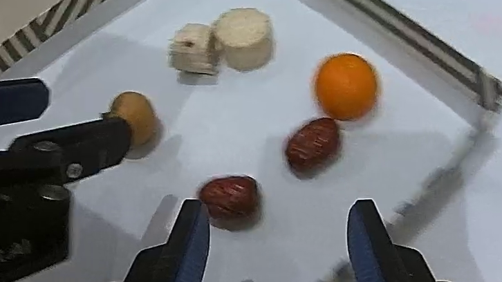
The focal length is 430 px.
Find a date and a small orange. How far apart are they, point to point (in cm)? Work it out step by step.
Date: at (315, 143), depth ~ 18.5 cm
Small orange: at (346, 83), depth ~ 19.1 cm
Difference across the image ~ 3.0 cm
Depth difference = 19.1 - 18.5 = 0.6 cm
Straight-line distance = sqrt(difference across the image**2 + depth difference**2) = sqrt(3.0**2 + 0.6**2) = 3.1 cm
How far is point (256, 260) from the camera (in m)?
0.174
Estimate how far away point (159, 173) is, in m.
0.204
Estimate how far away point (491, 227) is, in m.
0.166
